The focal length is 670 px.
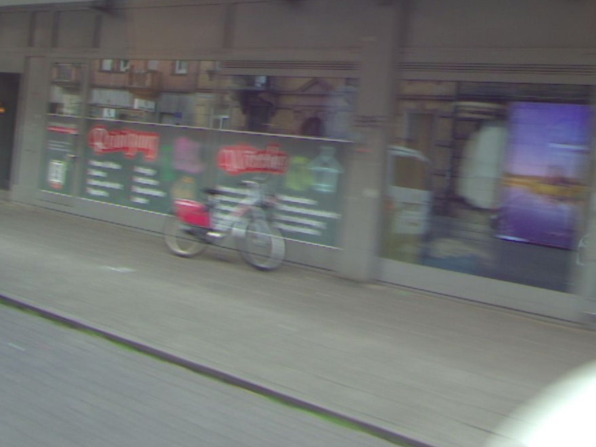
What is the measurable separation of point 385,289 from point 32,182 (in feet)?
24.1

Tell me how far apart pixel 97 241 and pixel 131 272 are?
2159 millimetres

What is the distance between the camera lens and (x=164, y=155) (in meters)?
9.97

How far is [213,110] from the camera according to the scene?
9.42 metres

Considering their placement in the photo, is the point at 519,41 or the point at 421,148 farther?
the point at 421,148

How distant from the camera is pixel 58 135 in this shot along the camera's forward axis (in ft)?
38.1

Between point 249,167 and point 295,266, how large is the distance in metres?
1.47

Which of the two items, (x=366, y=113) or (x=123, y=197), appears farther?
(x=123, y=197)

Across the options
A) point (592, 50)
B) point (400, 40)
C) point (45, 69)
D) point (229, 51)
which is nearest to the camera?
point (592, 50)

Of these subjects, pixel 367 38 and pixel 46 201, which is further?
pixel 46 201

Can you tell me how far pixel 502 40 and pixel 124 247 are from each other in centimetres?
544

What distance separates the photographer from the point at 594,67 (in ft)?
19.9

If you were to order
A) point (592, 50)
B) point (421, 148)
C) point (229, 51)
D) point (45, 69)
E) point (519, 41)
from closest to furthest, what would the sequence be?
1. point (592, 50)
2. point (519, 41)
3. point (421, 148)
4. point (229, 51)
5. point (45, 69)

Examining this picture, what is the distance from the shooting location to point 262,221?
8.14 meters

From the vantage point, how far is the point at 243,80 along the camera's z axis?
944 cm

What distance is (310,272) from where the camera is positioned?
26.9ft

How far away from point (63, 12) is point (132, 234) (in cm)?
408

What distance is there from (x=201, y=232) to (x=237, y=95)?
6.87 ft

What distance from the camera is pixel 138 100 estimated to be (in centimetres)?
1359

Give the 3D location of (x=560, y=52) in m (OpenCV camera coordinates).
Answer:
(2.61, -1.64, 6.31)

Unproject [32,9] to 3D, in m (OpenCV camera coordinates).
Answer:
(-4.57, -3.61, 12.18)

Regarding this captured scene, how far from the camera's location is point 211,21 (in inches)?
371

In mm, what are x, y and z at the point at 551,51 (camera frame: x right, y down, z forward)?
(2541, -1653, 6358)
